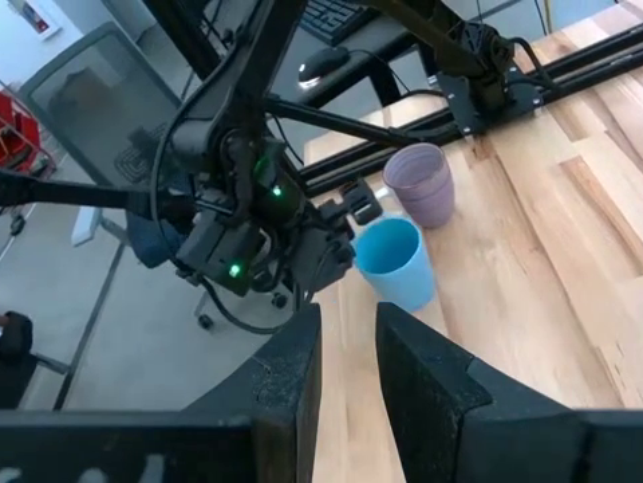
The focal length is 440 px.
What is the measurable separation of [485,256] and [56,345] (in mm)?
2602

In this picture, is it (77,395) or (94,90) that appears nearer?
(94,90)

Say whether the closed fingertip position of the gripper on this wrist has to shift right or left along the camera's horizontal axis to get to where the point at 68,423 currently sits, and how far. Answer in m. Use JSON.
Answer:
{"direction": "left", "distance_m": 0.029}

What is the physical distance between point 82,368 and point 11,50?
3652mm

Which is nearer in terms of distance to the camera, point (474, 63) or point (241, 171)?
point (241, 171)

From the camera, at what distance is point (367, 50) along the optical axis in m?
0.964

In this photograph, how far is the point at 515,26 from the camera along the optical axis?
219.5 centimetres

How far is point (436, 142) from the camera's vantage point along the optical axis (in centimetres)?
74.1

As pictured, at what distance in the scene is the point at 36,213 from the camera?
3987mm

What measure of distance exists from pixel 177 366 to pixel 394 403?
1.972m

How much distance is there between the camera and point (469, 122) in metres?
0.713

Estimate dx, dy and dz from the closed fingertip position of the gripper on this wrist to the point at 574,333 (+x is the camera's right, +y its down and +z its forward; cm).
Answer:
(26.0, 7.8, 35.4)

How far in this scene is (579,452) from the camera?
38mm

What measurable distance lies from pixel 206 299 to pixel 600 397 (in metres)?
1.850

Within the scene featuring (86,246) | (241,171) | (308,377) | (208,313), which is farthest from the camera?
(86,246)

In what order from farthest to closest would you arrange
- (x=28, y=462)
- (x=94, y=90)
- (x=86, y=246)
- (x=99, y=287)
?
(x=86, y=246) → (x=99, y=287) → (x=94, y=90) → (x=28, y=462)

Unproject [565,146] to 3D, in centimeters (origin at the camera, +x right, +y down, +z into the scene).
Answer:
(34.7, -13.4, 62.3)

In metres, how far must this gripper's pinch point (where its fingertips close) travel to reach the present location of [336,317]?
0.520

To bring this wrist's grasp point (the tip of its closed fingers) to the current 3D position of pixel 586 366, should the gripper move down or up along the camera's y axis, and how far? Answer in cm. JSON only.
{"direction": "down", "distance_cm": 10.7}

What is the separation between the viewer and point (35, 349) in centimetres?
250.3

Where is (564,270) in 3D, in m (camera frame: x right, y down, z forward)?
(0.284, 0.034, 0.512)

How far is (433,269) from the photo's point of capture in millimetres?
597

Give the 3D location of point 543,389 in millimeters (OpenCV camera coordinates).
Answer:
(225, 150, 443)

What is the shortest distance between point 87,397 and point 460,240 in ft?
6.785

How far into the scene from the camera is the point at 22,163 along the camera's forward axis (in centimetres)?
409.0

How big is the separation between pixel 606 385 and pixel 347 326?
301 millimetres

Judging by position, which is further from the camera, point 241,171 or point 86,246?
point 86,246
